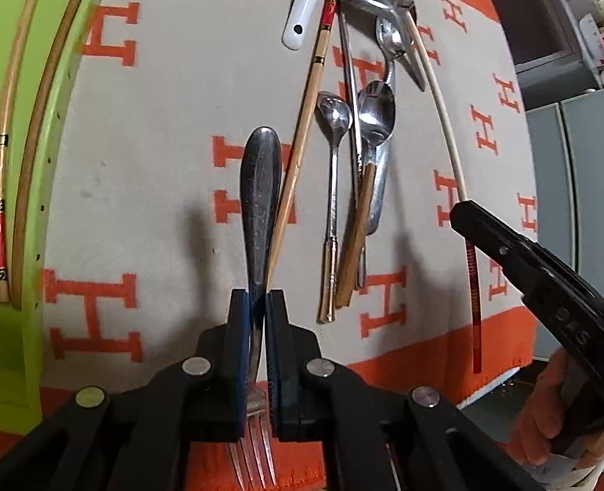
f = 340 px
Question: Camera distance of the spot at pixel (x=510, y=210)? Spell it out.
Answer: thirty-three centimetres

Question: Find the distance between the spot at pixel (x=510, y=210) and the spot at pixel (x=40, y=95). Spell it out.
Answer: forty-two centimetres

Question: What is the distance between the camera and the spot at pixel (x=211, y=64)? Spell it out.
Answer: sixteen centimetres

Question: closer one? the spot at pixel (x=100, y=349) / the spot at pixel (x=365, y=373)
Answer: the spot at pixel (x=100, y=349)

